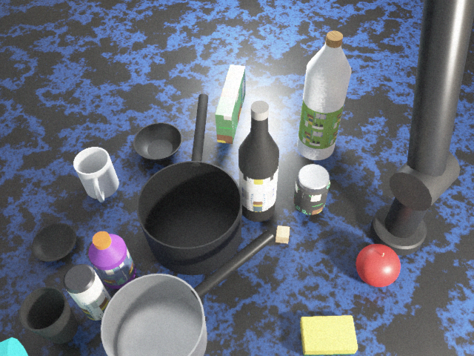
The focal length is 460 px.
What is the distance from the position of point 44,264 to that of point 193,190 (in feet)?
1.108

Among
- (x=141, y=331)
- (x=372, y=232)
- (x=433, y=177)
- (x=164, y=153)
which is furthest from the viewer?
(x=164, y=153)

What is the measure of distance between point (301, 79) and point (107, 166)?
0.575 metres

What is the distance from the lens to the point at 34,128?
1154 millimetres

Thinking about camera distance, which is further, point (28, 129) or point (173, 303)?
point (28, 129)

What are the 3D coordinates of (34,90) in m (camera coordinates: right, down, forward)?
(-0.545, -0.236, 1.239)

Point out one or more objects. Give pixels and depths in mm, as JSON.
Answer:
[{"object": "pot", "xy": [192, 211], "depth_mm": 993}, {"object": "cup", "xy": [47, 313], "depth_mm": 832}]

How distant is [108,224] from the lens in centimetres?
98.2

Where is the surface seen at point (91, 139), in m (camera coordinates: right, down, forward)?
(-0.356, -0.093, 1.127)

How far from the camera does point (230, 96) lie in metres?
1.071

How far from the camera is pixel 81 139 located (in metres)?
1.129

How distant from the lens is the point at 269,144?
815 millimetres

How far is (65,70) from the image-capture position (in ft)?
4.216

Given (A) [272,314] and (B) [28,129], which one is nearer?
(A) [272,314]

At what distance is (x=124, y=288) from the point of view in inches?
31.41

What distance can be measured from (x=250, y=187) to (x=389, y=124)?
1.501 ft

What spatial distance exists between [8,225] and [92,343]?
33.9 cm

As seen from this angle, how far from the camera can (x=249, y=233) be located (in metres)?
0.960
